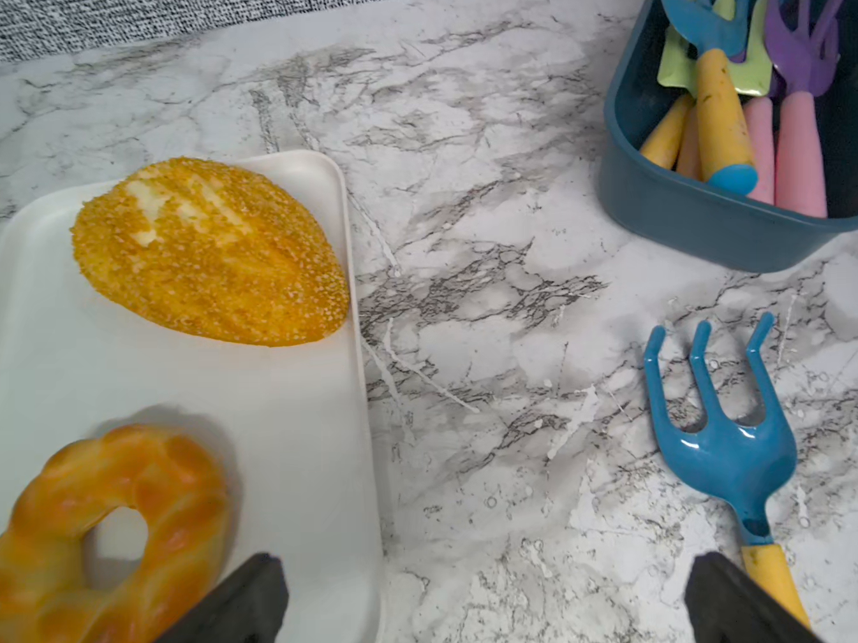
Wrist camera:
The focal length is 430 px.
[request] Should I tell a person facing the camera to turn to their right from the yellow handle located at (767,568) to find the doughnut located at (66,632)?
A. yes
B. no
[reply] A
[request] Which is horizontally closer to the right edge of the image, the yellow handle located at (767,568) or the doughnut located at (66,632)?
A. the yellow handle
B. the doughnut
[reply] A
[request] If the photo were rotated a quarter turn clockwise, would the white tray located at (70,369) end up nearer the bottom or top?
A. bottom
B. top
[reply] B
